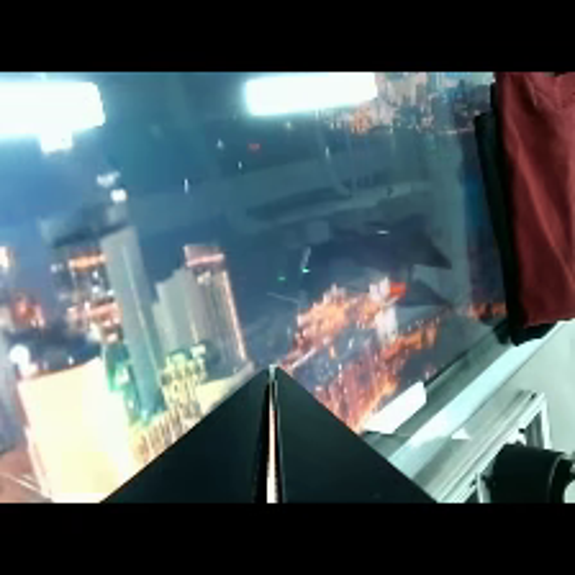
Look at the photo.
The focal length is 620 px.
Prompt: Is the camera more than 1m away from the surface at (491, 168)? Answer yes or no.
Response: No

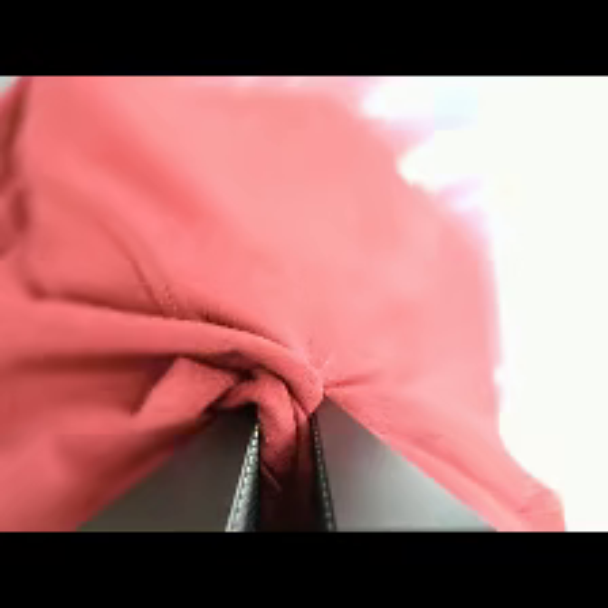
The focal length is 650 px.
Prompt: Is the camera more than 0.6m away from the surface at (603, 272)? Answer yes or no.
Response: No

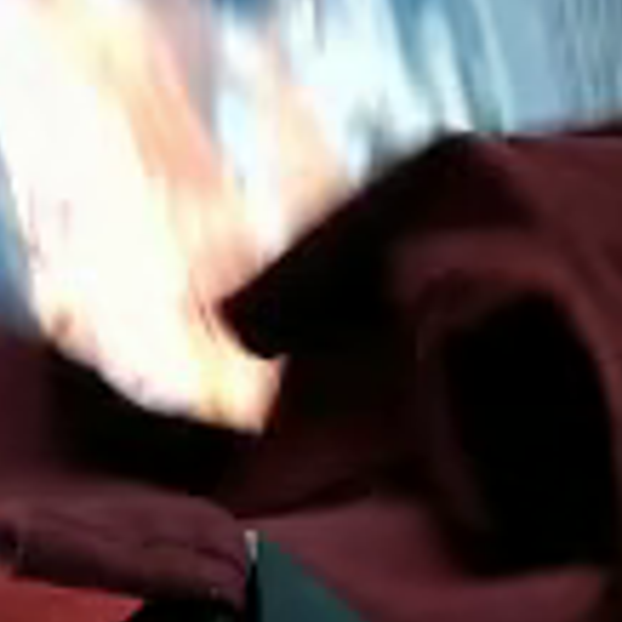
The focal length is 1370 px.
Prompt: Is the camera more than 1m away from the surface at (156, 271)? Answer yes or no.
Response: No

